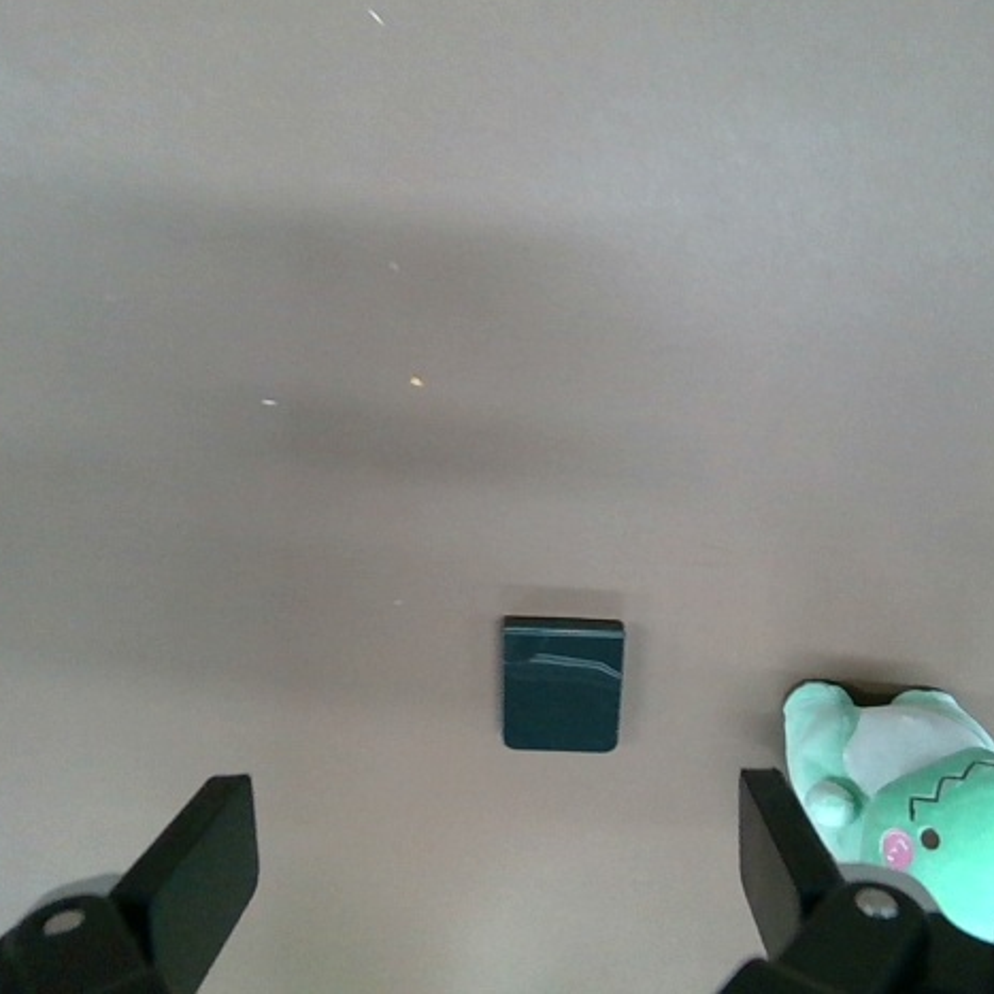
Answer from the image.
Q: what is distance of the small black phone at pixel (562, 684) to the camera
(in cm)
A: 49.0 cm
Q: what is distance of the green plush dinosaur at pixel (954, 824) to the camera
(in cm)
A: 34.6 cm
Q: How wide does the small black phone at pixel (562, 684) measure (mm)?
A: 72 mm
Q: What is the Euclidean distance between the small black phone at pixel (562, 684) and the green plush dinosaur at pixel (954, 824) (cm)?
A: 21.9 cm
